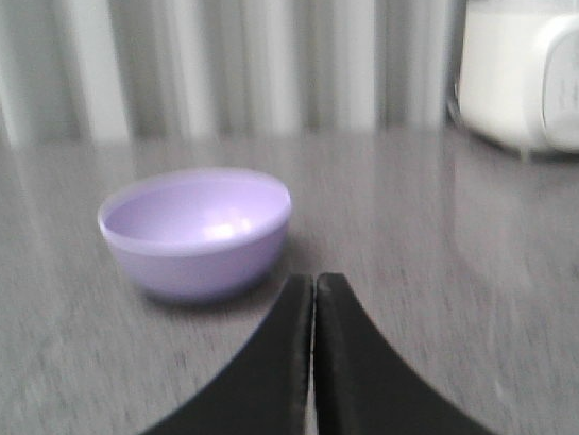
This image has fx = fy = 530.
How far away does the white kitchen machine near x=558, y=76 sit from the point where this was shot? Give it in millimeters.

Roughly 573 mm.

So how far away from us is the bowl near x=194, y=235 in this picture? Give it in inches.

Its depth is about 16.8 in.

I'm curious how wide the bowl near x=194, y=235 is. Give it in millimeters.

Around 116 mm, I'd say.

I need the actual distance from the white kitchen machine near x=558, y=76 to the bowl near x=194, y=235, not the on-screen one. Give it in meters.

About 0.419 m apart.

